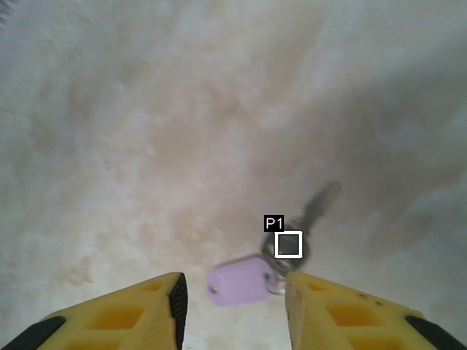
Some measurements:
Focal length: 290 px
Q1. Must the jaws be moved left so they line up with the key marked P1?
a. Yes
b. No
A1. b

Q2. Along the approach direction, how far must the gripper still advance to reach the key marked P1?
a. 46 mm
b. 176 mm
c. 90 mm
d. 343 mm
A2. a

